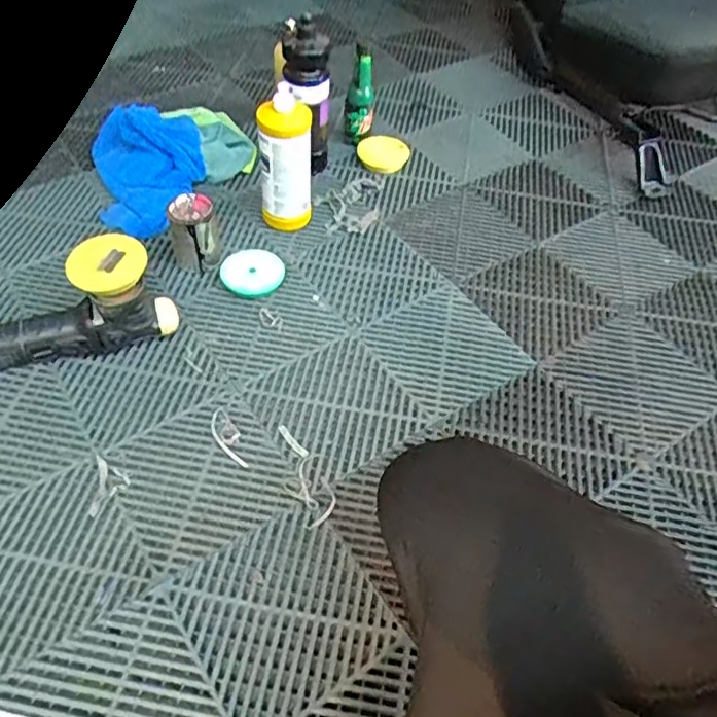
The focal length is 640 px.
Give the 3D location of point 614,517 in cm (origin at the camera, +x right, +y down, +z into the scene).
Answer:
(19.0, 11.8, 47.3)

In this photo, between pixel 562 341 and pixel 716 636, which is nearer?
pixel 716 636

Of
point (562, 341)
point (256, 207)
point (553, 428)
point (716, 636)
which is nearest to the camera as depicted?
point (716, 636)

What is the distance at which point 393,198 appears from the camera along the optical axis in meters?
1.15

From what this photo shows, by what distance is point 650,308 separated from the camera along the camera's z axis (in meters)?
1.01

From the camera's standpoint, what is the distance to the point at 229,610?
0.70 m

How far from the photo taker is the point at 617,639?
39.4 cm

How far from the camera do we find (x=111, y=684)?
0.64m

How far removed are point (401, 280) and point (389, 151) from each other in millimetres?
319

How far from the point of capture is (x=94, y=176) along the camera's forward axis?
1.14 metres

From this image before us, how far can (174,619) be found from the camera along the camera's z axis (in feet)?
2.25

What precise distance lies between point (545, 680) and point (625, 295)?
765mm

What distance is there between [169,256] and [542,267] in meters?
0.61

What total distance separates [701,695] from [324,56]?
1006 millimetres

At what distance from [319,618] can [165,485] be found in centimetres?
24.9

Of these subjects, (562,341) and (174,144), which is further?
(174,144)

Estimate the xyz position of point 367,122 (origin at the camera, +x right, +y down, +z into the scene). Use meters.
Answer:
(0.018, -0.447, 1.210)

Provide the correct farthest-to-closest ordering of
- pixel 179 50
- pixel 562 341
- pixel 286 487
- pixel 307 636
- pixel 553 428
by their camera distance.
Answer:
1. pixel 179 50
2. pixel 562 341
3. pixel 553 428
4. pixel 286 487
5. pixel 307 636

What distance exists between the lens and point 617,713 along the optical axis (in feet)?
1.22

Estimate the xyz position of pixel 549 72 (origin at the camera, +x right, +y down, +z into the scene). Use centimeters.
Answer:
(40.7, -60.9, 135.8)

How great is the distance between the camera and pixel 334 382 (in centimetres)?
90.0

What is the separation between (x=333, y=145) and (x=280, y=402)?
2.005 ft

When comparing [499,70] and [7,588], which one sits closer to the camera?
[7,588]
